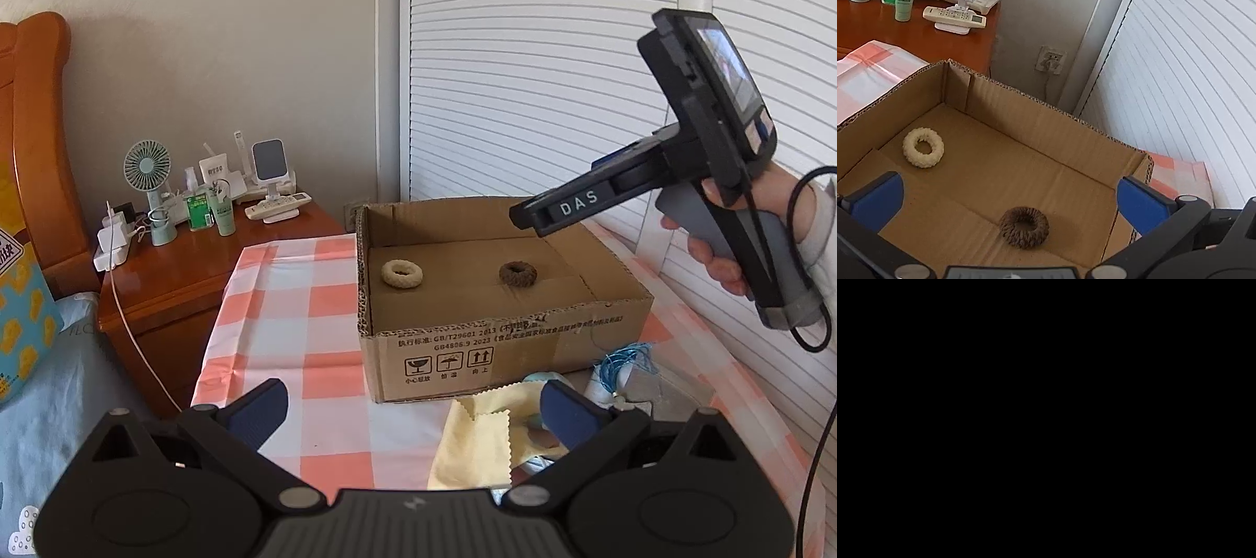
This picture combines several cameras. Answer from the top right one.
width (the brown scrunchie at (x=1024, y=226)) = 4.4 centimeters.
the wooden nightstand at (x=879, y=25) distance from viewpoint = 64.5 centimeters.
